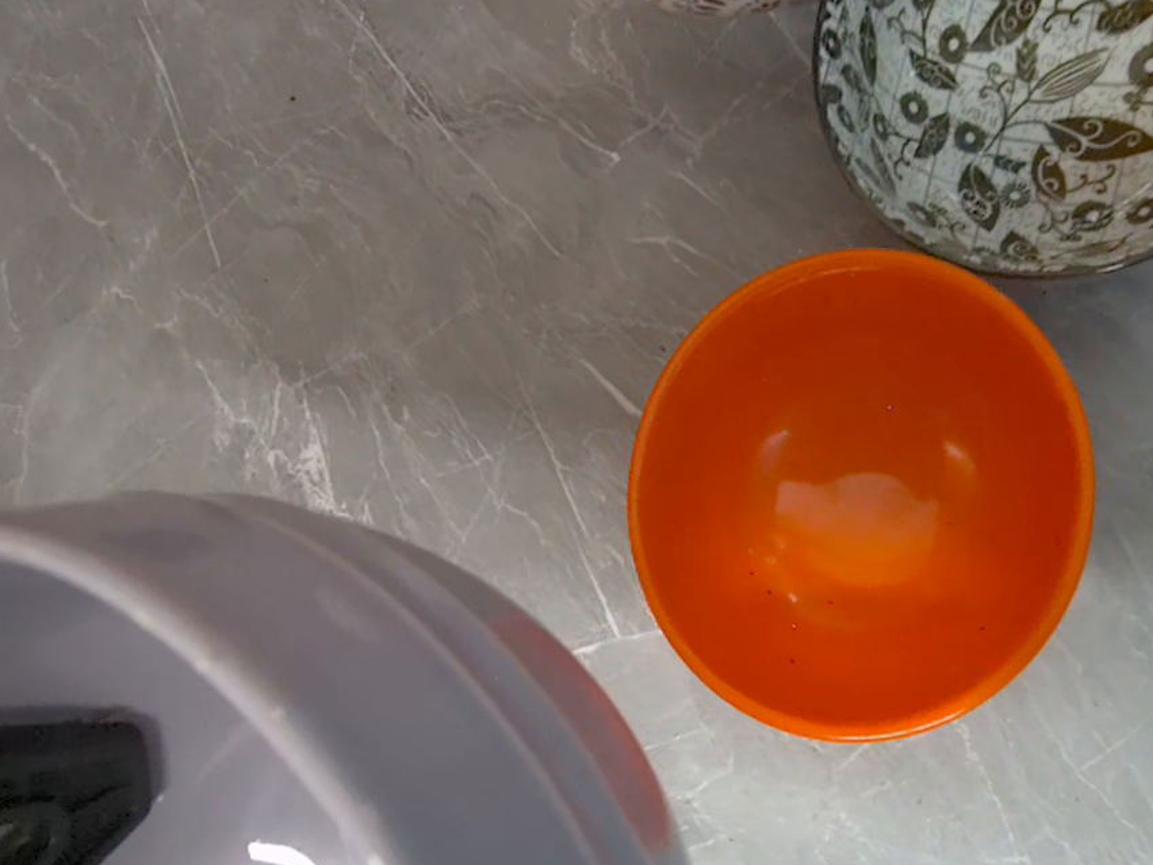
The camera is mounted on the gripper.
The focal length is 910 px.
Q: Sliding the camera sideways to centre the orange bowl at pixel (866,462), which way should it move, right or left?
A: right
Q: In photo terms, if a rope tied to the leaf bowl at pixel (1083,6) is pulled leftwards, does the leaf bowl at pixel (1083,6) move toward the centre or away from the centre?
A: toward the centre
Q: In a right-to-left scan of the image, is the leaf bowl at pixel (1083,6) met after or before the midpoint?
A: before
